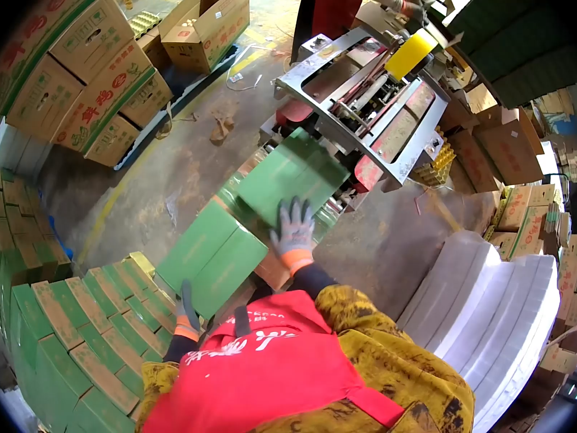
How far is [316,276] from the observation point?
46.3 cm

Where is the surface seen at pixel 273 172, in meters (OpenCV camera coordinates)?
(-0.037, -0.110, 0.556)

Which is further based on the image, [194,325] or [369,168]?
[369,168]

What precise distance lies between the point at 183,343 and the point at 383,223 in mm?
1394

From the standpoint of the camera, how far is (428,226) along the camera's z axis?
60.02 inches

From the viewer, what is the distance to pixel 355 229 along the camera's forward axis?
1.441m

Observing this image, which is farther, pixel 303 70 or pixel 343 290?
pixel 303 70

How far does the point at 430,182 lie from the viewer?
1480 millimetres

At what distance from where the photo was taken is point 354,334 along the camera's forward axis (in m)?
0.262

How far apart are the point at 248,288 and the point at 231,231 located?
2.881 ft

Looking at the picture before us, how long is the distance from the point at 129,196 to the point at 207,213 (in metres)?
1.137

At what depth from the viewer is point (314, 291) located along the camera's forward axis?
444 mm

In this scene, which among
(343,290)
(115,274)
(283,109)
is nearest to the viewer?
(343,290)

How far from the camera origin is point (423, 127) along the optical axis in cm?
54.6

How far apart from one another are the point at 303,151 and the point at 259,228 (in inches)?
9.61

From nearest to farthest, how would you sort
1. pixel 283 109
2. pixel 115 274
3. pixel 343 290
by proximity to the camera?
pixel 343 290, pixel 283 109, pixel 115 274

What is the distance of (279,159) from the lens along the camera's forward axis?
0.564m

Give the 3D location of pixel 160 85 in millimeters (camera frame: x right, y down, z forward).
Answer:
(-765, -787, 998)

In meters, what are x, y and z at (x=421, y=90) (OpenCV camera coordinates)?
(0.554, -0.534, 0.700)

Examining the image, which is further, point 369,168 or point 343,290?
point 369,168

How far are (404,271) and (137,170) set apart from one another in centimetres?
204.9

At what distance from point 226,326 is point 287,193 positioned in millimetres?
343

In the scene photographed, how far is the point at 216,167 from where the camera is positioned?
130.9cm
